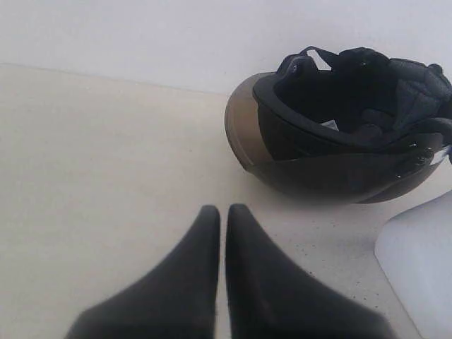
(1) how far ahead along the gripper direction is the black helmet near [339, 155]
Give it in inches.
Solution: 7.3 in
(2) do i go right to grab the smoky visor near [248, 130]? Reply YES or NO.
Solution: YES
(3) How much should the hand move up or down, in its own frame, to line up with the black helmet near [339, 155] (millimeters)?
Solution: 37 mm down
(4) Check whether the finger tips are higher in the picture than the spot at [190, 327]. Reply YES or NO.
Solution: YES
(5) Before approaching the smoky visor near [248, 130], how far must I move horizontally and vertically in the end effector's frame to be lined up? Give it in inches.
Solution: 0.9 in right, 1.3 in down
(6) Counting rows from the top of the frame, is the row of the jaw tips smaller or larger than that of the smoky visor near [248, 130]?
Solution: larger
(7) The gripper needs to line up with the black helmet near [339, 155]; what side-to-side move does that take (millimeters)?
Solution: 99 mm right
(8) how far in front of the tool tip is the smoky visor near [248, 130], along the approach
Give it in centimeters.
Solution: 24.9 cm
